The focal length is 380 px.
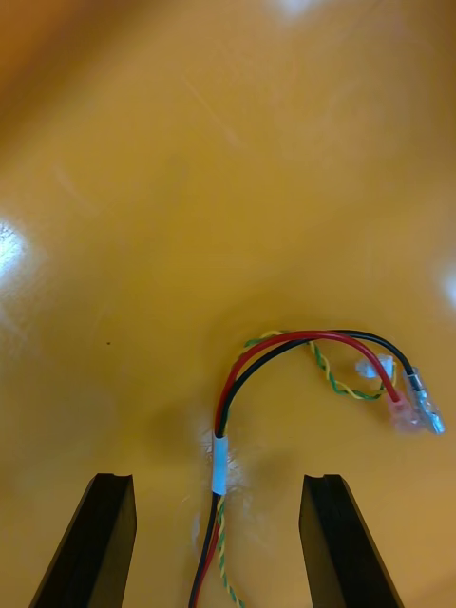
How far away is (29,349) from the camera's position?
10.2 cm

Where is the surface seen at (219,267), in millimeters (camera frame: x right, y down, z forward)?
(0, -9, 97)

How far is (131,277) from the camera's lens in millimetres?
97

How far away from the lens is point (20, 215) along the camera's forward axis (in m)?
0.089

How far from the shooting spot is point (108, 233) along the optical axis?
0.302ft

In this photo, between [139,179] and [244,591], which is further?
[244,591]

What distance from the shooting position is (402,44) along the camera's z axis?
3.22 inches

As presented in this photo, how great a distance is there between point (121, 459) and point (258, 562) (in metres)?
0.071

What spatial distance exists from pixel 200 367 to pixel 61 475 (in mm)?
59

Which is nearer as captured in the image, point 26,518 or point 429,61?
point 429,61

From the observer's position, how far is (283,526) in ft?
0.440

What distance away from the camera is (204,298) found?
10.0 centimetres

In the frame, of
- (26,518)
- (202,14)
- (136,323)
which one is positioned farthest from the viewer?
(26,518)

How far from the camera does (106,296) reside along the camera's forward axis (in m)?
0.098

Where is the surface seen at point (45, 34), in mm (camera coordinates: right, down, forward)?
(-36, -56, 77)

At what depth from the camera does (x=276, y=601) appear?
0.491 feet

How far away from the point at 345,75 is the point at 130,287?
7.1cm

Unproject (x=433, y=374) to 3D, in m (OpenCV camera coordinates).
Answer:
(0.066, 0.022, 0.115)

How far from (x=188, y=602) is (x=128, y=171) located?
16.0 cm

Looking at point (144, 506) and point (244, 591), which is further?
point (244, 591)

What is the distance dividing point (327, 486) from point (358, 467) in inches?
1.43

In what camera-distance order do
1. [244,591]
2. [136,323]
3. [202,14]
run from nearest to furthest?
1. [202,14]
2. [136,323]
3. [244,591]

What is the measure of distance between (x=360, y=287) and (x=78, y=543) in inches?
3.60
